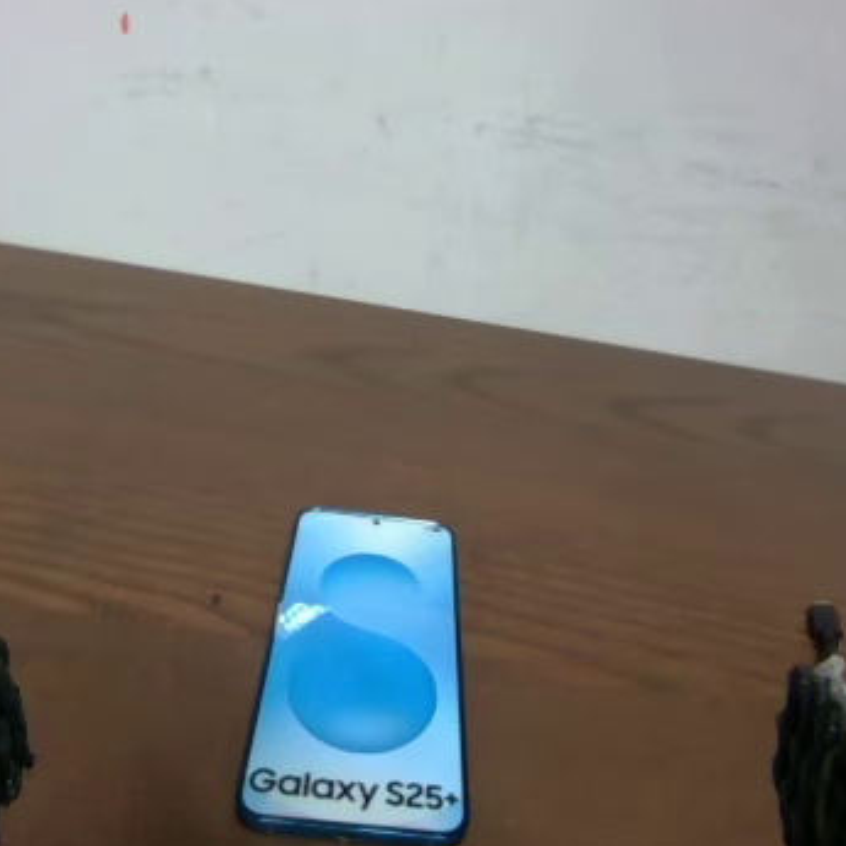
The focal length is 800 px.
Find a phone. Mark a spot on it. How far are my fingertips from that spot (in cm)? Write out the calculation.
Where the fingertips would meet: at (400, 719), depth ≈ 9.5 cm
Phone: at (356, 751), depth ≈ 26.9 cm
Forward = object depth − fingertip depth = 26.9 − 9.5 = 17.4 cm
Right of the fingertips ≈ -1.7 cm
Down from the fingertips ≈ 7.3 cm
Distance = √(forward² + right² + down²) = √(17.4² + (-1.7)² + 7.3²) = 18.9 cm
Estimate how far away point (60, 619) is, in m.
0.31
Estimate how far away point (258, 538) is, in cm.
36.5
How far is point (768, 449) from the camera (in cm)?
51.7
